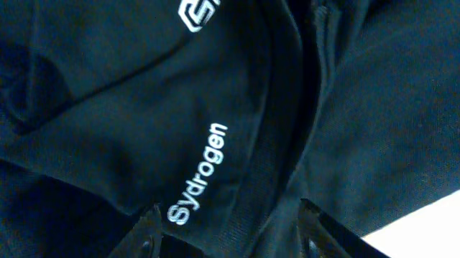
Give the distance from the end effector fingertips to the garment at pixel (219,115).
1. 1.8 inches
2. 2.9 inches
1.

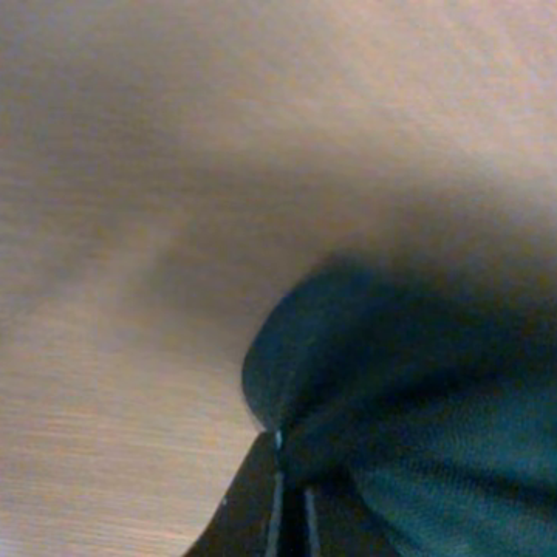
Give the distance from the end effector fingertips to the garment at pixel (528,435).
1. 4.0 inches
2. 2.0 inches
1.

